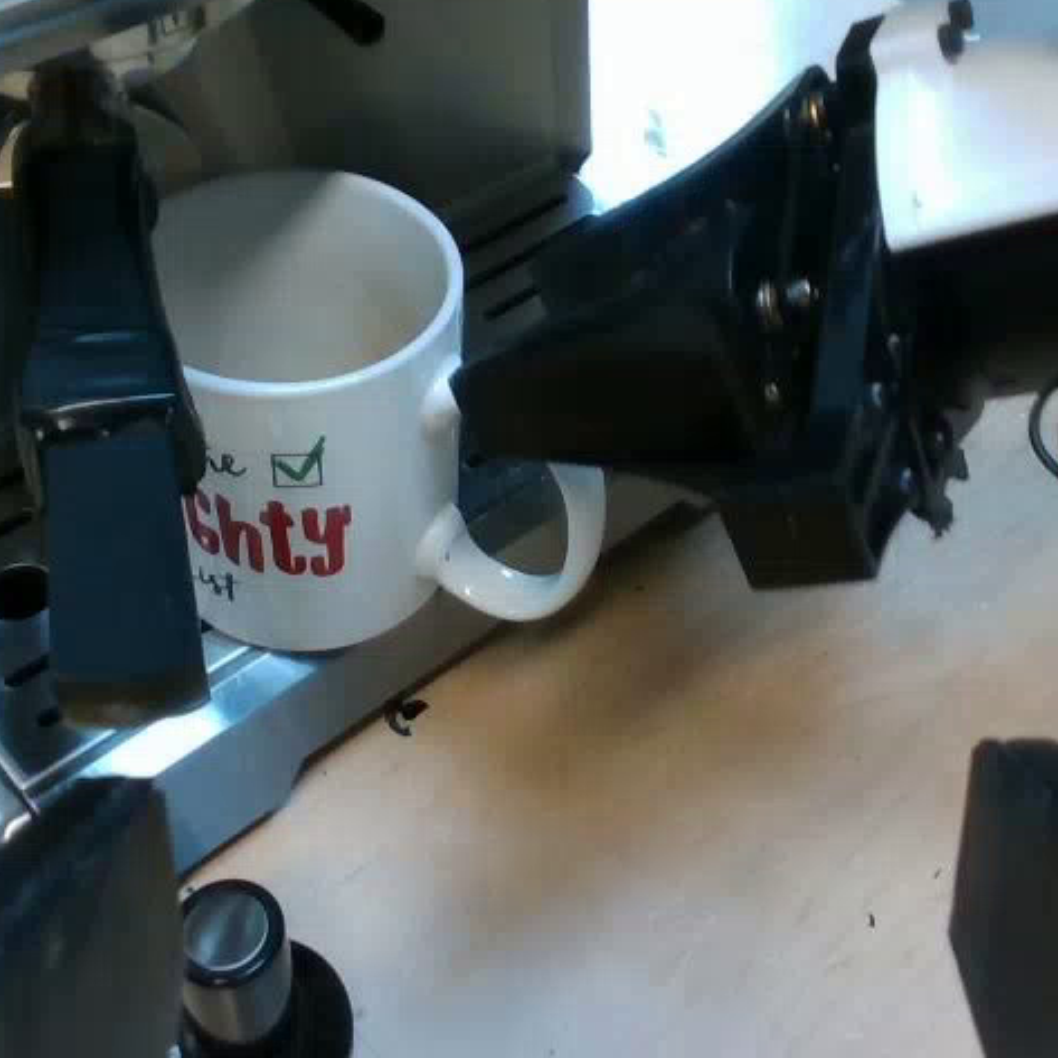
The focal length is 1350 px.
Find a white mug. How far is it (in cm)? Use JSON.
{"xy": [318, 410], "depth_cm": 28.5}
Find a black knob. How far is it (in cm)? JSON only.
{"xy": [240, 958], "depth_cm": 28.6}
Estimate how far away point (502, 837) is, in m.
0.385
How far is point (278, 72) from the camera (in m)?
0.390
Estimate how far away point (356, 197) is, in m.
0.331
